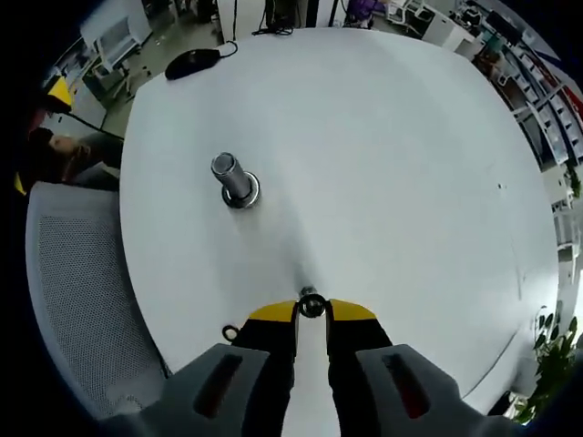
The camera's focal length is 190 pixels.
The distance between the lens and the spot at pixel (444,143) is 0.221 metres.
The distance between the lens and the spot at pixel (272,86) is 0.217 metres.
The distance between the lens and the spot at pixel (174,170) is 0.183 metres.
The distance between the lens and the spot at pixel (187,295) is 0.156 metres.
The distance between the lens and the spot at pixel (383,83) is 0.237 metres.
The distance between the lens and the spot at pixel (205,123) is 0.199 metres.
